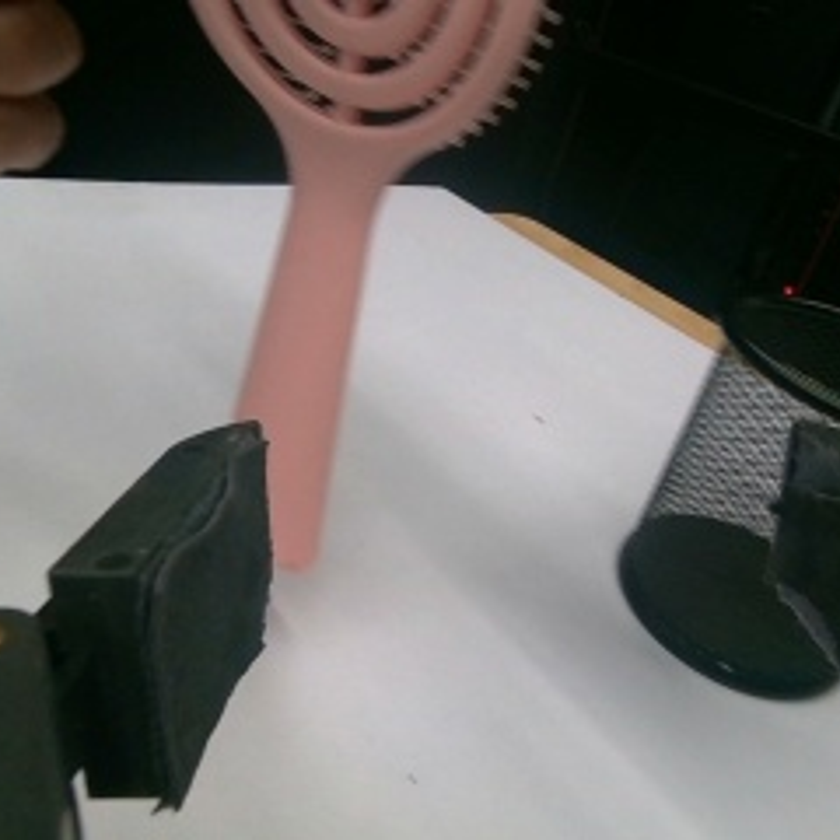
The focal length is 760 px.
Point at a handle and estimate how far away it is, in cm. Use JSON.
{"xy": [306, 334], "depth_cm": 16.5}
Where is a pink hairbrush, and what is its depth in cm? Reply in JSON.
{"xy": [376, 78], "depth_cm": 14.1}
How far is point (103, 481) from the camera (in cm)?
24.0
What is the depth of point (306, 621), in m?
0.214
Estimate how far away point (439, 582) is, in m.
0.240
